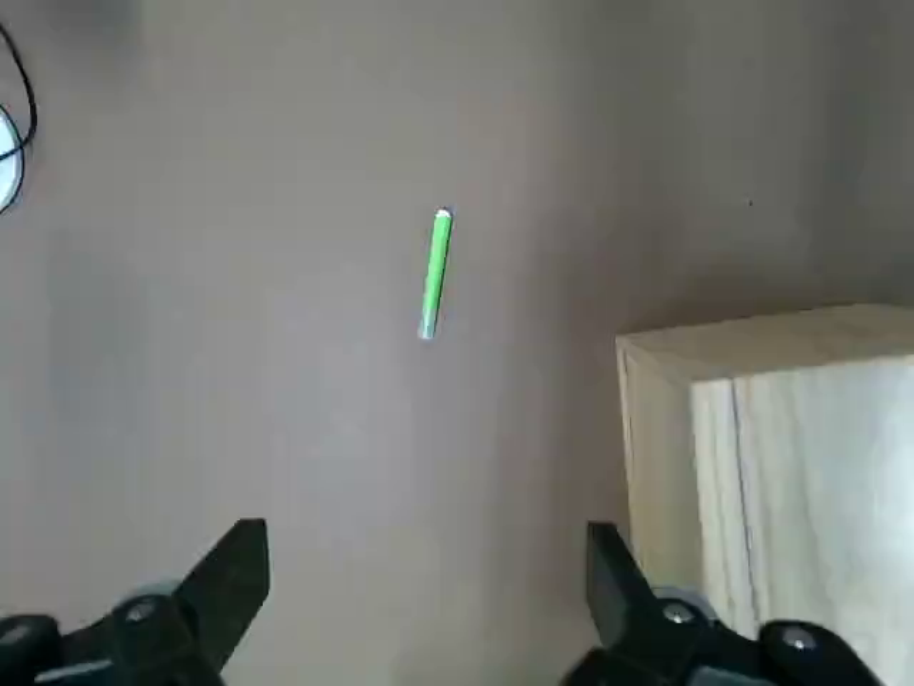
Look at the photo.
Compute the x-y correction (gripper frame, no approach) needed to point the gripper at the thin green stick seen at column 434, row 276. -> 0.025 m to the left; 0.074 m up.
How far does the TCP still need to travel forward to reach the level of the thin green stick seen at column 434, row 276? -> Approximately 0.431 m.
